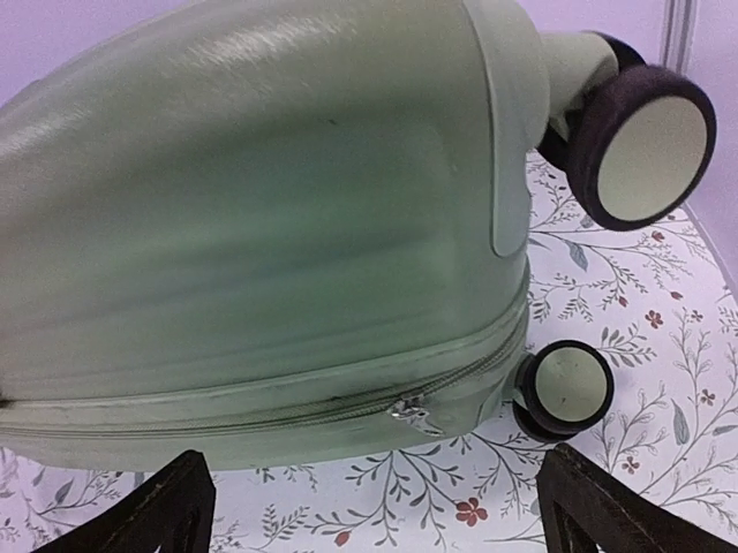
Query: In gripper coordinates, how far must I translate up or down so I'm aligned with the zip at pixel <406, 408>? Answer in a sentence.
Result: It's 2.3 cm down.
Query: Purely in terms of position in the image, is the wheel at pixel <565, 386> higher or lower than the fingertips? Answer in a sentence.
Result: The wheel at pixel <565, 386> is higher in the image.
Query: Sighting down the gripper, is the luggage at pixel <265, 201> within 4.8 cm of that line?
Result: No.
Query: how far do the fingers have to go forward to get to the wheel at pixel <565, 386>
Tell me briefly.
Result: 8.8 cm.
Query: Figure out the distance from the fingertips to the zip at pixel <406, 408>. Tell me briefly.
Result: 5.6 cm in a straight line.
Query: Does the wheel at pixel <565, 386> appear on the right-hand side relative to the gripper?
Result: Yes.
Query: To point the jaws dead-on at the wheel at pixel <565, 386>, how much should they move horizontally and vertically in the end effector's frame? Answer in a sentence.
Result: You'd move 10.8 cm right and 5.3 cm down.
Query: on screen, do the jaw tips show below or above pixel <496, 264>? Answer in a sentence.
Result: In the 2D image, the jaw tips are below pixel <496, 264>.
